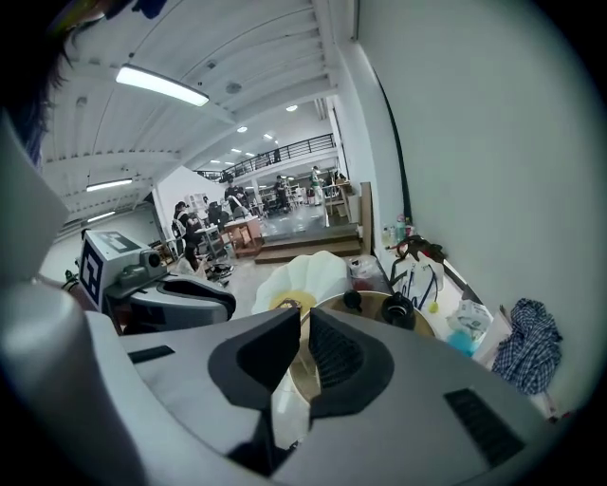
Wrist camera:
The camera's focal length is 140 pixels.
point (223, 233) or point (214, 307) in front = point (214, 307)
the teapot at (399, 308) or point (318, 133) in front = teapot at (399, 308)
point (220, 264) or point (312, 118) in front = point (220, 264)
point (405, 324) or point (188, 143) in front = point (405, 324)
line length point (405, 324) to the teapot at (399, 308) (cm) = 6
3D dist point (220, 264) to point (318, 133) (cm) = 630
